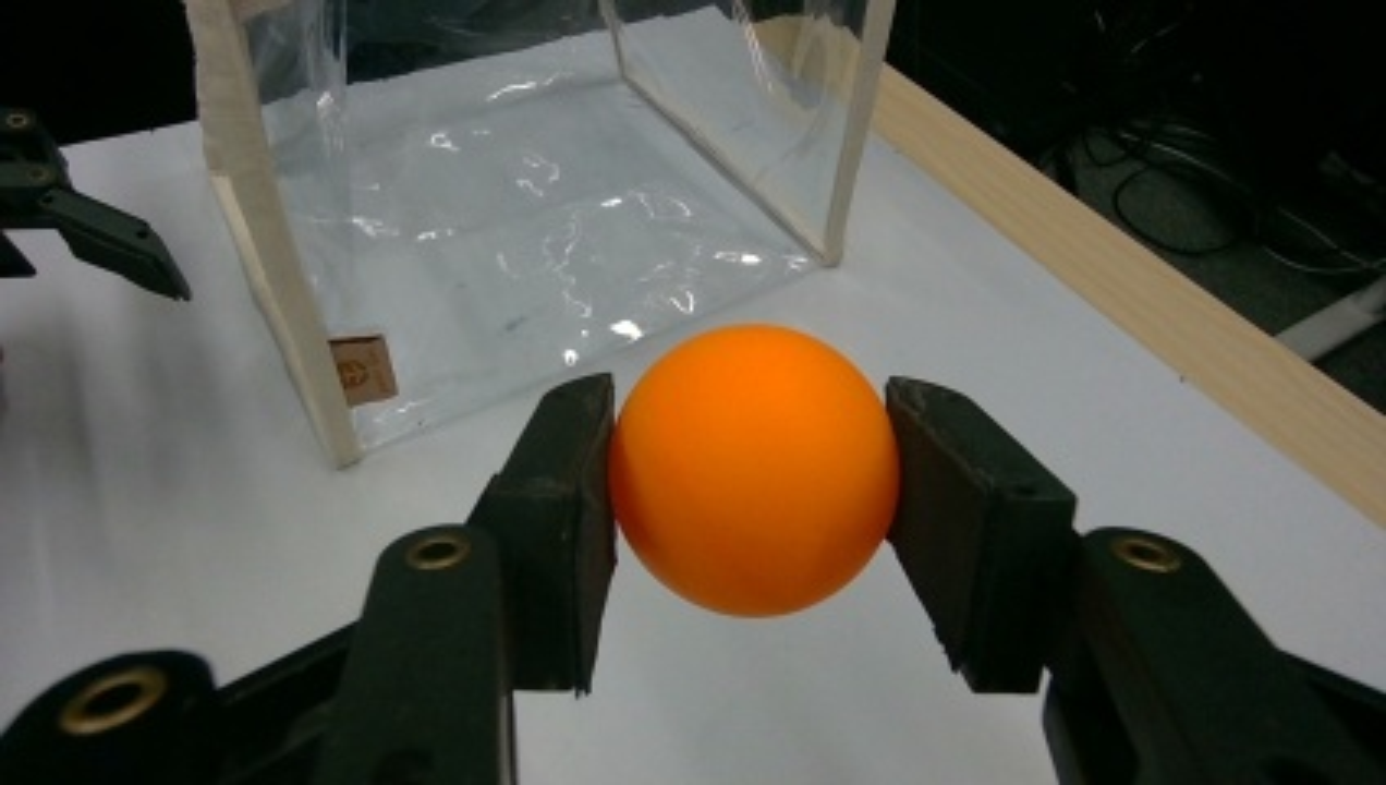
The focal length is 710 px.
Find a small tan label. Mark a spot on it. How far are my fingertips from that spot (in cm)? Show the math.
Where the fingertips would meet: at (748, 432), depth ~ 11.2 cm
Small tan label: at (364, 351), depth ~ 24.4 cm
Ahead = object depth - fingertip depth = 24.4 - 11.2 = 13.2 cm
Right of the fingertips ~ -12.1 cm
Down from the fingertips ~ -2.0 cm
Straight-line distance = sqrt(ahead**2 + right**2 + down**2) = sqrt(13.2**2 + (-12.1)**2 + (-2.0)**2) = 18.0 cm
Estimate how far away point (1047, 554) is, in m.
0.07
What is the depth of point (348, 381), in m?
0.25
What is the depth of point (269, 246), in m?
0.20
